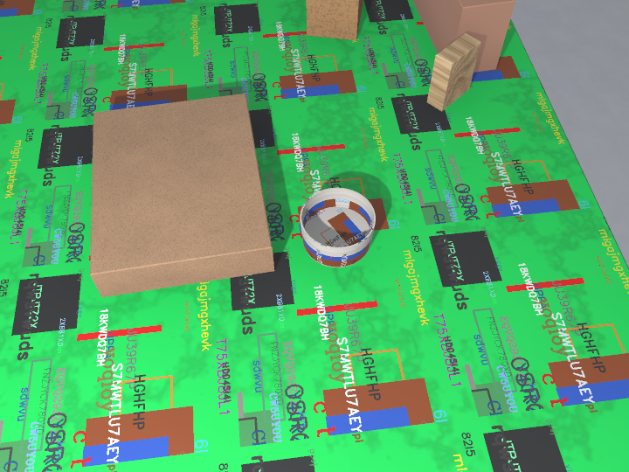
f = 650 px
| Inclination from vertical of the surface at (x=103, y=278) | 0 deg |
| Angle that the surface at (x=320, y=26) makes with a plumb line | 0 deg |
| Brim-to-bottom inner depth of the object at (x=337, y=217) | 0.021 m |
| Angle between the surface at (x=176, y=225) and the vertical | 90 deg |
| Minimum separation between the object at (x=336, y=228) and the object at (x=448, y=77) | 0.136 m |
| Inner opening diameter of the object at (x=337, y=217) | 0.052 m |
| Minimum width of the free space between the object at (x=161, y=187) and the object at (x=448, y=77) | 0.156 m |
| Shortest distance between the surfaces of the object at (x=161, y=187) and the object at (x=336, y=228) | 0.023 m |
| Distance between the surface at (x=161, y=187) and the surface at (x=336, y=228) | 0.133 m |
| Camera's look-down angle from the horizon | 55 deg |
